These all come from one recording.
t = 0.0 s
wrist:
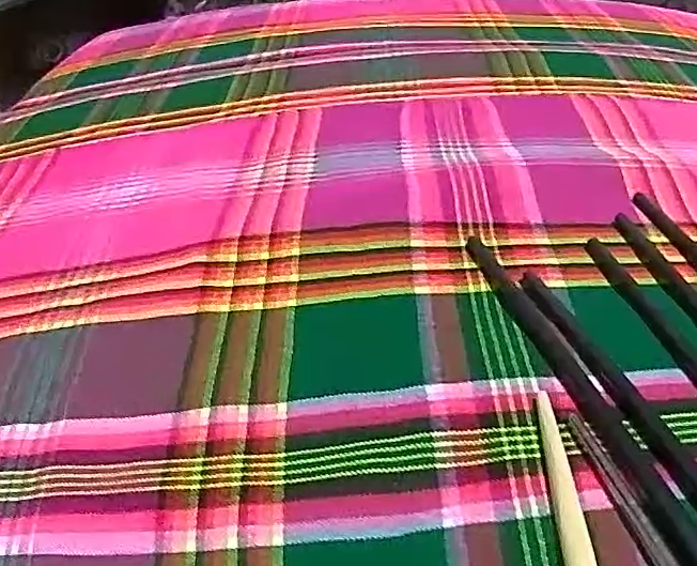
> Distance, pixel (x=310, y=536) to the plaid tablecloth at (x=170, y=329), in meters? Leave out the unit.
0.081
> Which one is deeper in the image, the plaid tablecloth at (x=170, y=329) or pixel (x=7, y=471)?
plaid tablecloth at (x=170, y=329)
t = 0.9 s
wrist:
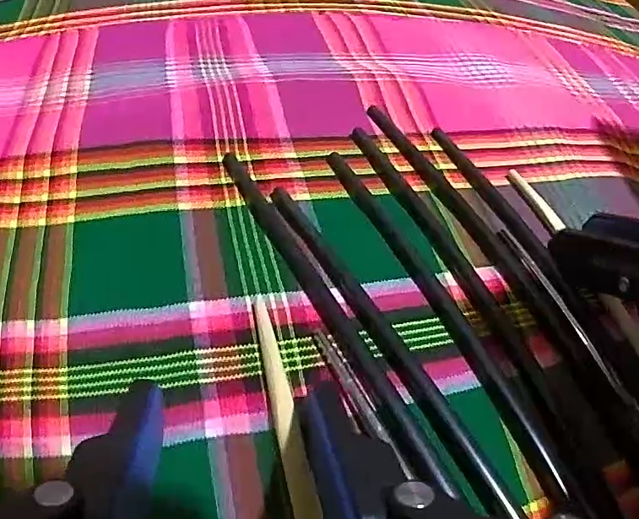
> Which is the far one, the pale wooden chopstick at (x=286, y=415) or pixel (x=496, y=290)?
pixel (x=496, y=290)
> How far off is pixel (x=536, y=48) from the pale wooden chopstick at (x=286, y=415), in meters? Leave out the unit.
0.287
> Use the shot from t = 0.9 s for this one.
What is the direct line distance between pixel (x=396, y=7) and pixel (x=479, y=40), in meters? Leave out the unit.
0.055
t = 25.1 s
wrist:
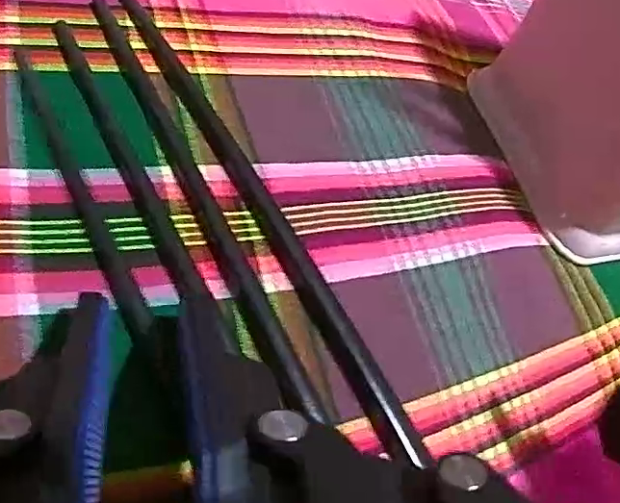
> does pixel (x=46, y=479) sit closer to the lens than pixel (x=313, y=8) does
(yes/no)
yes
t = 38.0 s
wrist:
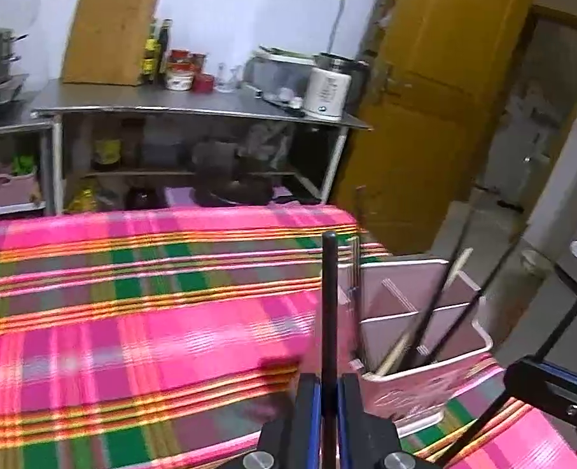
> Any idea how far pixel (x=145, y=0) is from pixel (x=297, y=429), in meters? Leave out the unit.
1.587
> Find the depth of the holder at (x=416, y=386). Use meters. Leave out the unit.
0.286
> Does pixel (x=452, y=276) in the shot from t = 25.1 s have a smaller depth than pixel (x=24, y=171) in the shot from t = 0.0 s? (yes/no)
yes
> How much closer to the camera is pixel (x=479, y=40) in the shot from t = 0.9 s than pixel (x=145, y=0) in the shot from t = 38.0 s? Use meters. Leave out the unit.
0.947
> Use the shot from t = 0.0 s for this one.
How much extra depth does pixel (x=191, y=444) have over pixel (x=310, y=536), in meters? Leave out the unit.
0.022
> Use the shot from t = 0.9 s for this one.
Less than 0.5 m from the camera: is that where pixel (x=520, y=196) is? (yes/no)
yes
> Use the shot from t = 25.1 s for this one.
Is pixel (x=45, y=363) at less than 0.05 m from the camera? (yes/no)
no
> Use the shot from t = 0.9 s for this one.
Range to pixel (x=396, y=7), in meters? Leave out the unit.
0.291
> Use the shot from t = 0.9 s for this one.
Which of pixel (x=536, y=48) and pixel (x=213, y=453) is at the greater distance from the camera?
pixel (x=536, y=48)
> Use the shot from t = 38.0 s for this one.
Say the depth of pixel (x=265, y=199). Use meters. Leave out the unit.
1.503
